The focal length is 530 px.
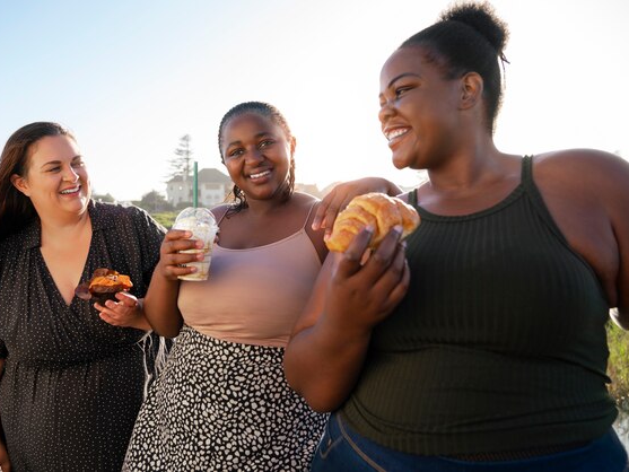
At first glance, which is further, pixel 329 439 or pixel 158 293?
pixel 158 293

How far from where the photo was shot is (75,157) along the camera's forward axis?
10.0ft

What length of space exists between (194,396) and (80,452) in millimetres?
995

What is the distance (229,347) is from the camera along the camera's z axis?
2227mm

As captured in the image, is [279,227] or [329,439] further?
[279,227]

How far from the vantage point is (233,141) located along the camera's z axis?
243 centimetres

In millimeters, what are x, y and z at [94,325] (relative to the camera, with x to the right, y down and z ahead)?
(-1168, 476, 2806)

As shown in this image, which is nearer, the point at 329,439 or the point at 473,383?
the point at 473,383

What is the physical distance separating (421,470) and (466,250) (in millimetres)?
576

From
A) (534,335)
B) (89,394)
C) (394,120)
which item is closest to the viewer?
(534,335)

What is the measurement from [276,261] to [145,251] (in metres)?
1.11

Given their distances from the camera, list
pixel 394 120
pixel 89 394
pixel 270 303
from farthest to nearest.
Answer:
pixel 89 394, pixel 270 303, pixel 394 120

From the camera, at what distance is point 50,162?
2.96 meters

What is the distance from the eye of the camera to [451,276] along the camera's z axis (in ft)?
4.46

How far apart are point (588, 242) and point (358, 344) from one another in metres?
0.65

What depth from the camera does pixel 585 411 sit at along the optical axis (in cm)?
129

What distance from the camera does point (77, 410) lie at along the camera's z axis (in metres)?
2.74

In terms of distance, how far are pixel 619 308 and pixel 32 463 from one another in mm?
2906

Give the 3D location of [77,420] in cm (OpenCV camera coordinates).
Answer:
(-123, 96, 275)

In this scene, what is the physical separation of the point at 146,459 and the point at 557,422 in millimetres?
1799

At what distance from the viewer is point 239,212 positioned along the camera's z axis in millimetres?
2686

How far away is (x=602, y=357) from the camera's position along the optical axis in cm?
138

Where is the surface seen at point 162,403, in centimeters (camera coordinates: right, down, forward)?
(-69, 76, 238)
